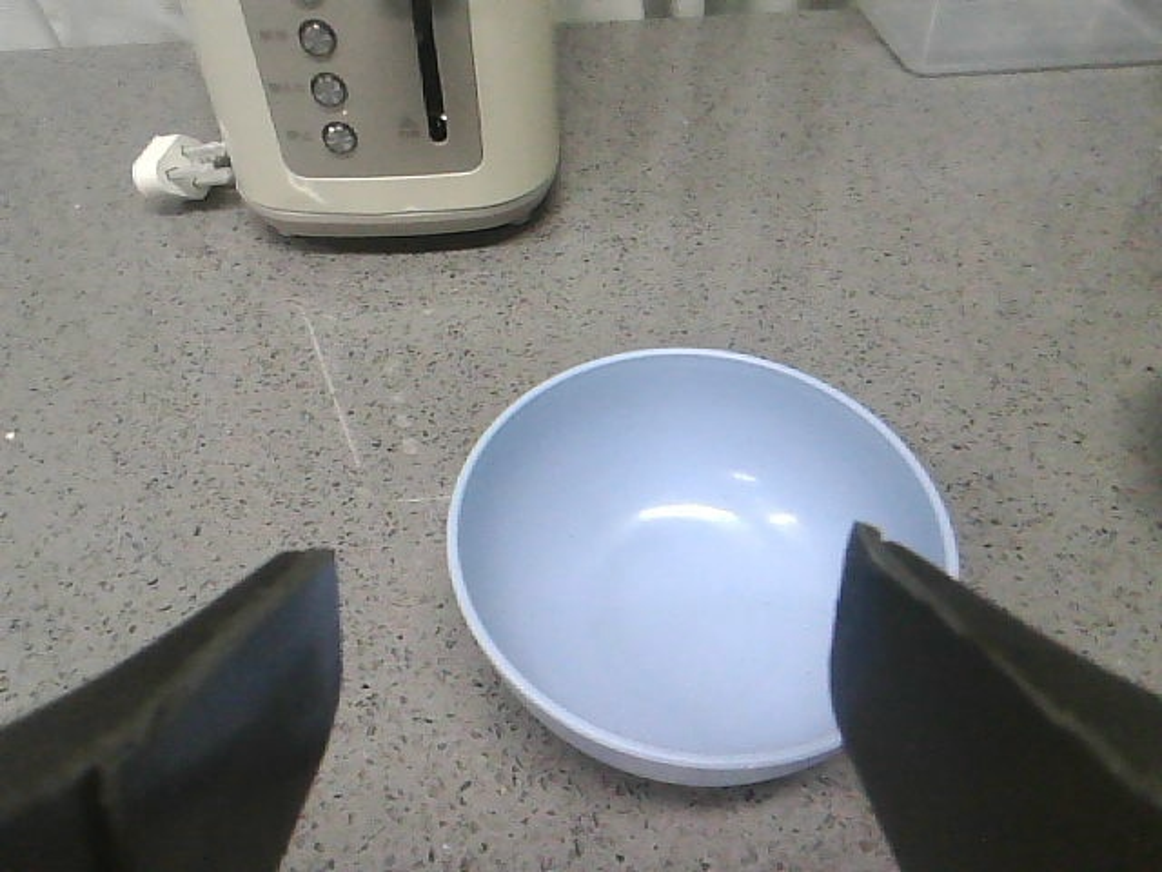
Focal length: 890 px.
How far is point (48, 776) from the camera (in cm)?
6.2
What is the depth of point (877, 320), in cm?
38.3
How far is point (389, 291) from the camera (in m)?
0.40
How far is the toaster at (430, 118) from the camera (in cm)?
37.4
